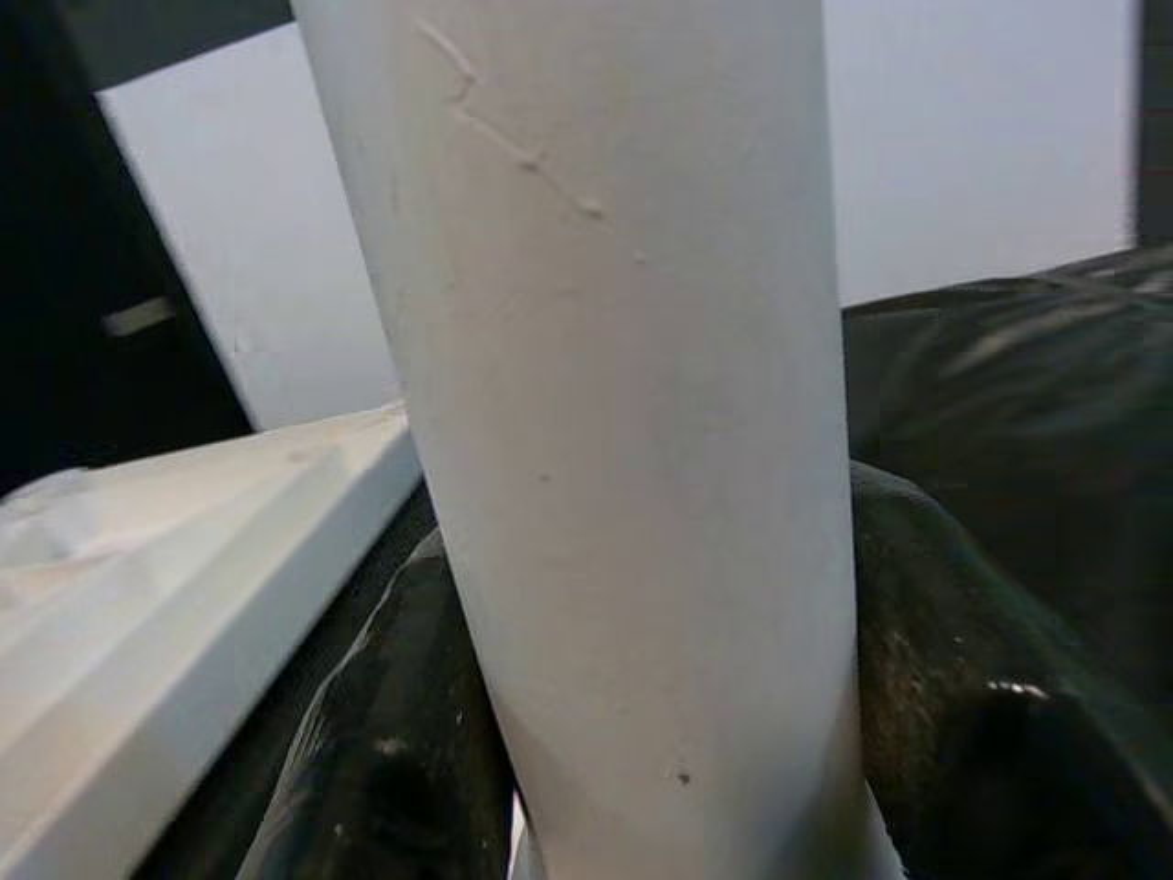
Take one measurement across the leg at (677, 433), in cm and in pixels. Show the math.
Physical size ≈ 3.6 cm
Opposite edges: (418, 449), (846, 424)
Apparent size = sqrt((846 - 418)^2 + (449 - 424)^2) = 429 px
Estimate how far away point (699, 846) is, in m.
0.063
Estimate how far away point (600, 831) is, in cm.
6.4
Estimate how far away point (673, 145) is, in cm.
5.2
